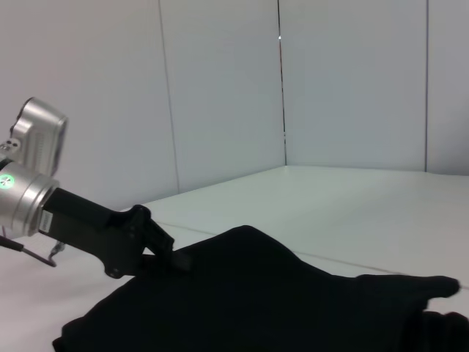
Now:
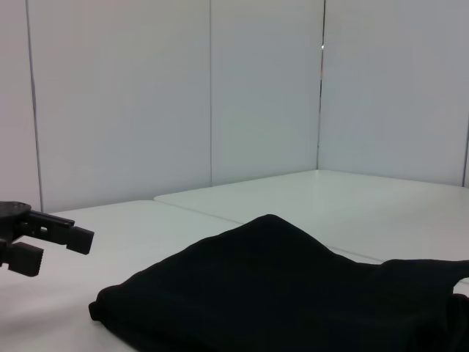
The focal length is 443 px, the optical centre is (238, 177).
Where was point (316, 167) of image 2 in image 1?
[285, 163]
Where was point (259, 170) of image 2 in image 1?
[227, 172]
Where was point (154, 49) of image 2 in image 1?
[107, 63]
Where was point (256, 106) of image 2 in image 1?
[218, 109]
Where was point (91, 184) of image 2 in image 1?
hidden
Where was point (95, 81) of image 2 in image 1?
[48, 102]
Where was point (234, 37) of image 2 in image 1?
[188, 42]
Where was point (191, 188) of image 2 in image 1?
[160, 198]
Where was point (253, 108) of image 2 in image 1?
[215, 111]
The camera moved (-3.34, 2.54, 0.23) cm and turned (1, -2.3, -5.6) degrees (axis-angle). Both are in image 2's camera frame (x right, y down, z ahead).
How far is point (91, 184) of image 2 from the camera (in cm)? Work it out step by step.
Match in image 1: hidden, so can't triangulate
Depth by eye ≈ 84.6 cm
